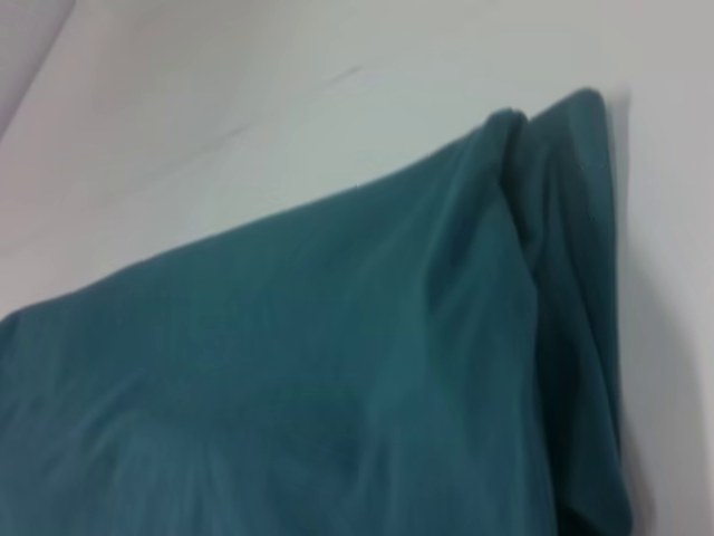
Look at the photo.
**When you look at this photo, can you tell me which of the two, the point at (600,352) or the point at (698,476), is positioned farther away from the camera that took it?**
The point at (600,352).

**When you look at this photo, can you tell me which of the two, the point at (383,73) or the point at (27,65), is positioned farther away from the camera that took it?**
The point at (27,65).

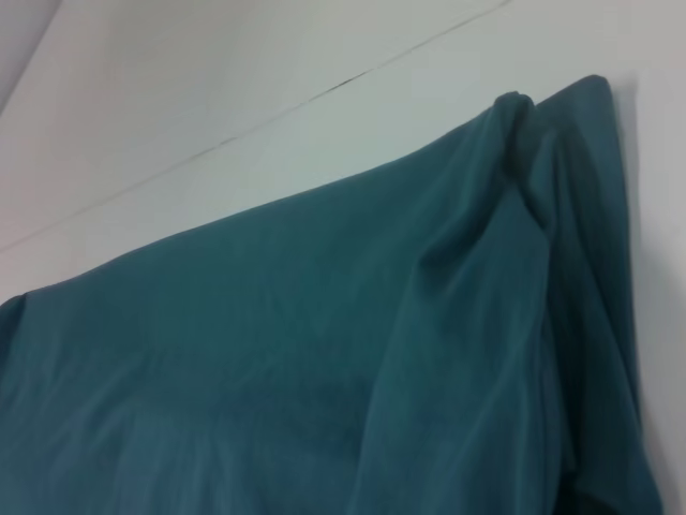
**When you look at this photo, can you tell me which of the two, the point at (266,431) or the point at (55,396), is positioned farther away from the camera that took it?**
The point at (55,396).

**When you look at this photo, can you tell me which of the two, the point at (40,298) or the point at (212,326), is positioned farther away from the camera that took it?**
The point at (40,298).

